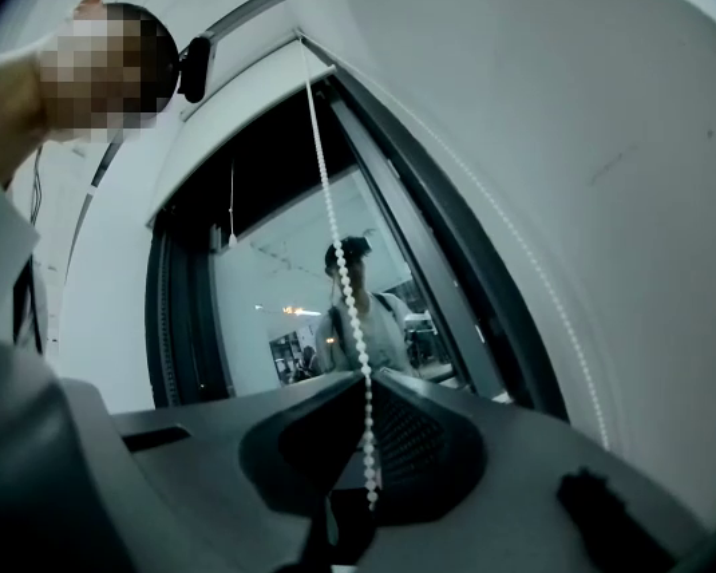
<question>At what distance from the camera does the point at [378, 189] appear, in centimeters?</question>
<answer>29.8 cm</answer>
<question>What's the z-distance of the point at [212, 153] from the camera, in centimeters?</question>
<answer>44.6 cm</answer>
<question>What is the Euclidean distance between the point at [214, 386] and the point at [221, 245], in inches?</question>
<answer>18.9 in</answer>
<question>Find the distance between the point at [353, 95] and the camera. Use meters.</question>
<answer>0.312 m</answer>
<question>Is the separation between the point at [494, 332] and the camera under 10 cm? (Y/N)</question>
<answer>N</answer>
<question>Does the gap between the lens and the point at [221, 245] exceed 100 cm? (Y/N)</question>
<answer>N</answer>
